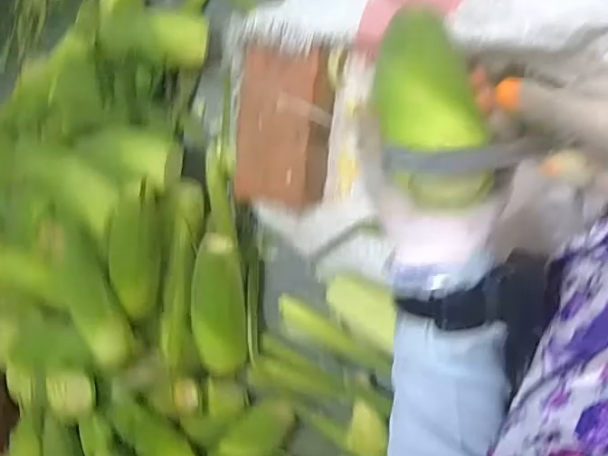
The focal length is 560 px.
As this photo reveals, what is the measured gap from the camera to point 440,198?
37.6 cm

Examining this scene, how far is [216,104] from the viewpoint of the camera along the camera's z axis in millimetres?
780

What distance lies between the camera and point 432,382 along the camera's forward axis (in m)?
0.387

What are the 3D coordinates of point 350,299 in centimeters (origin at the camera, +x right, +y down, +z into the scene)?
(5.2, 8.3, 64.8)

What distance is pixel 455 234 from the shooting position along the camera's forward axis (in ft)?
1.259

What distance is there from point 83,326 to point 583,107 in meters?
0.710

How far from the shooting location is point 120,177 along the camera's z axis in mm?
710

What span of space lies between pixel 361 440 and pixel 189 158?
0.432 metres

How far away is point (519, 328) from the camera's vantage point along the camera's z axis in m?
0.398

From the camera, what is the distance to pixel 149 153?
0.726 metres

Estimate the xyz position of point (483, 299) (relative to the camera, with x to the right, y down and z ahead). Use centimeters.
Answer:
(12.8, 5.4, 38.8)

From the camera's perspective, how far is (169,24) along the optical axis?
730mm

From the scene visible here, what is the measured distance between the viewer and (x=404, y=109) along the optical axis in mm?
359

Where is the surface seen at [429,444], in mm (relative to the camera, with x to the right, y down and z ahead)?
(81, 162, 386)
